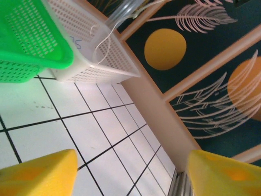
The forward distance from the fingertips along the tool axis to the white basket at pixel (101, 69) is 10.7 inches.
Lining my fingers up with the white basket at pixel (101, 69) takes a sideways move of 2.5 inches to the left.
